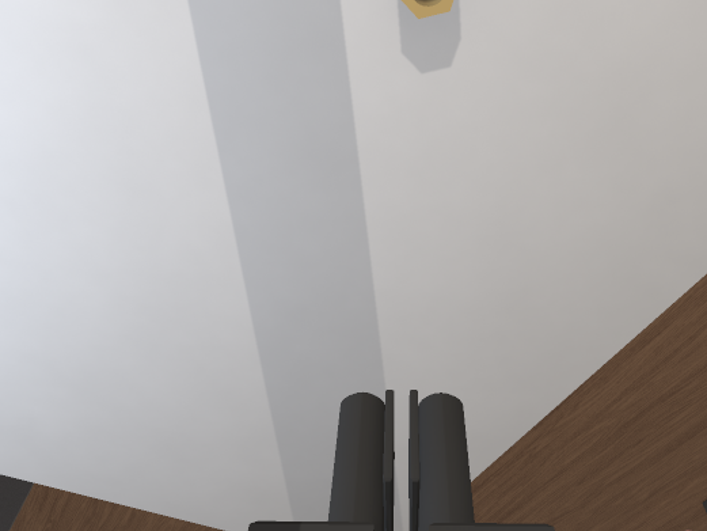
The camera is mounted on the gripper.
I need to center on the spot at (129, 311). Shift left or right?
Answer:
left
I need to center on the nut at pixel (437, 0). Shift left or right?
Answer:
right
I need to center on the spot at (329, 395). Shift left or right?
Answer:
left
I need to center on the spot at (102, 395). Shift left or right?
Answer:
left
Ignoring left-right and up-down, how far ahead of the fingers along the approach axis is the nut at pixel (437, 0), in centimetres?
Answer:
approximately 20.3 cm
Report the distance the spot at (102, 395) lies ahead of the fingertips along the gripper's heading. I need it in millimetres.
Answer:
approximately 211 mm
